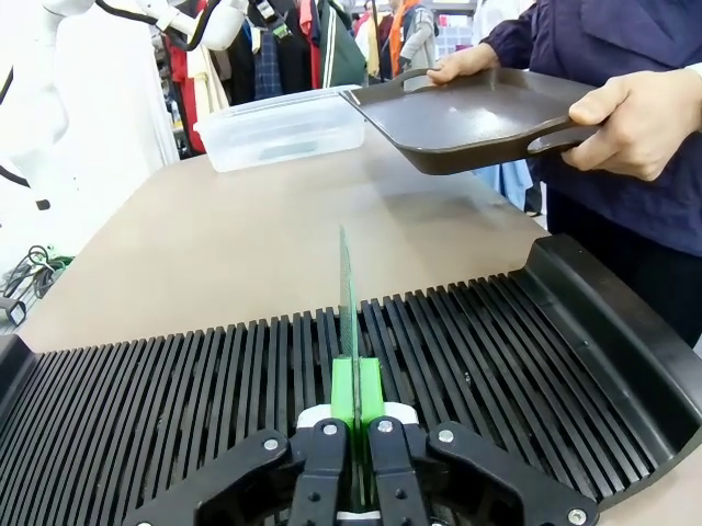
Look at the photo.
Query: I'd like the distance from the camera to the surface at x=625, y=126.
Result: That's 22.2 cm.
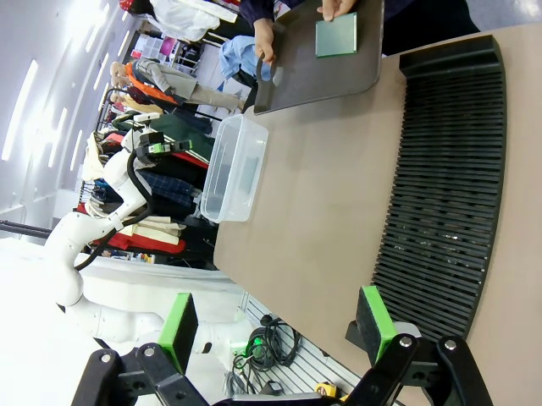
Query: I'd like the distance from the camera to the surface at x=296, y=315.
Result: That's 64.2 cm.
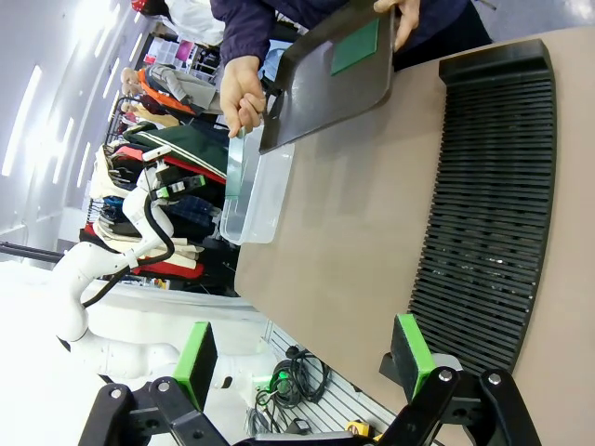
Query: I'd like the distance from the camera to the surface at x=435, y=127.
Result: That's 50.1 cm.
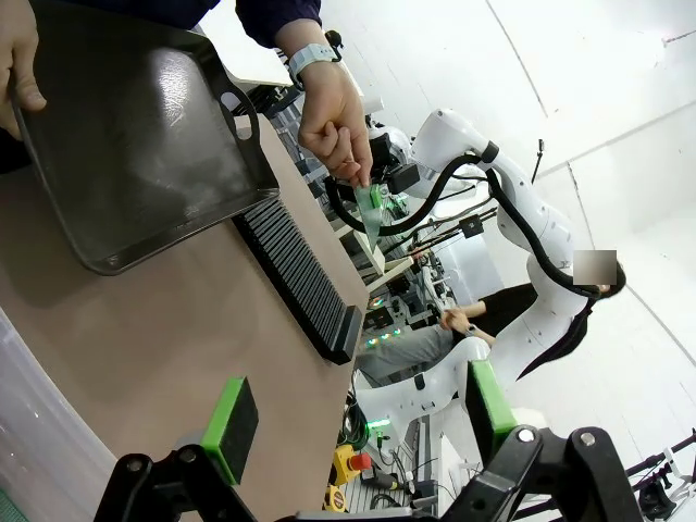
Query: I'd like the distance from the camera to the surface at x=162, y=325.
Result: That's 41.7 cm.
